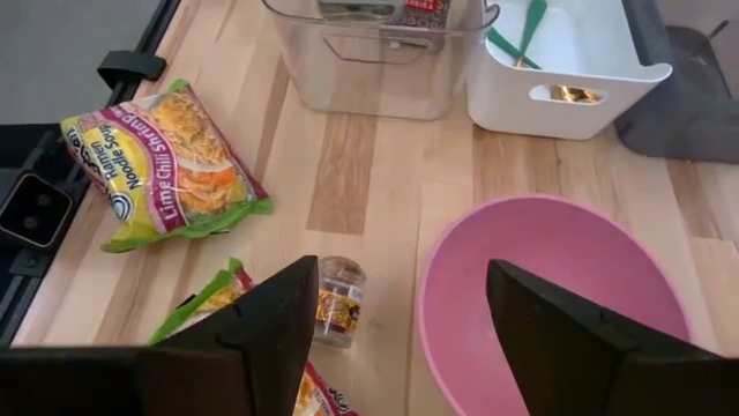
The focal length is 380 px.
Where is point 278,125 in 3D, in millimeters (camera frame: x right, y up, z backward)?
(-83, 77, -342)

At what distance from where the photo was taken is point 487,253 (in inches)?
10.28

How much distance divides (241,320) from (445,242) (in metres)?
0.170

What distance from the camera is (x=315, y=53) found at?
280 millimetres

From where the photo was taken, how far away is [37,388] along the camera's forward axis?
34mm

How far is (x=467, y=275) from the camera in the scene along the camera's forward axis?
259 millimetres

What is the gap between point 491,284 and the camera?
101mm

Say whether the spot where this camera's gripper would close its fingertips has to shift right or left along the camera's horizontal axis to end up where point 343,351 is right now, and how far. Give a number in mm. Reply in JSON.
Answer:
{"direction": "left", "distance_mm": 29}

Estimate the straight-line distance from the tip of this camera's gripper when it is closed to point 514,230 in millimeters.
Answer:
169

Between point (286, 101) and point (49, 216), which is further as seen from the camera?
point (286, 101)

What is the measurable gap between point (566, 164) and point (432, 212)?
0.435ft

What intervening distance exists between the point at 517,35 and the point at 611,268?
0.272 m

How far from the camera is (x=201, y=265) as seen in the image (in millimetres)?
283

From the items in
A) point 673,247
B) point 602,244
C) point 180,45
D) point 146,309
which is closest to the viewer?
point 602,244

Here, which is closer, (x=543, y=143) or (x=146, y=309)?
(x=146, y=309)

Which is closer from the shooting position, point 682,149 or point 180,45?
point 682,149

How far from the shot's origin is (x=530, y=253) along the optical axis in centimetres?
26.6

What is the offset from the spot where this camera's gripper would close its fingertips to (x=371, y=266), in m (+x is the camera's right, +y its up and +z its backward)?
(-0.010, -0.025, -0.178)

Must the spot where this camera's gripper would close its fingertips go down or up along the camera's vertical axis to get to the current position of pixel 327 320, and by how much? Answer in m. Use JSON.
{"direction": "down", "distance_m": 0.050}

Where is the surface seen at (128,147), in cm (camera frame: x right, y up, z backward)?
(-17.7, 4.6, -27.3)

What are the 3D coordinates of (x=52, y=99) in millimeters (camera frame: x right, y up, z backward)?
(-1152, 398, -1349)

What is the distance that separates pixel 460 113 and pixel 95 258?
0.328 metres

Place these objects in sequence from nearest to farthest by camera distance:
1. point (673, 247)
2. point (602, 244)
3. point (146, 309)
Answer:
point (602, 244), point (146, 309), point (673, 247)

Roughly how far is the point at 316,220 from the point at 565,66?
0.975 ft

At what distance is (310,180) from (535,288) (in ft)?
0.836

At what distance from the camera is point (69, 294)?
0.271m

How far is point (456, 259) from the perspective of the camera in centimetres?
24.5
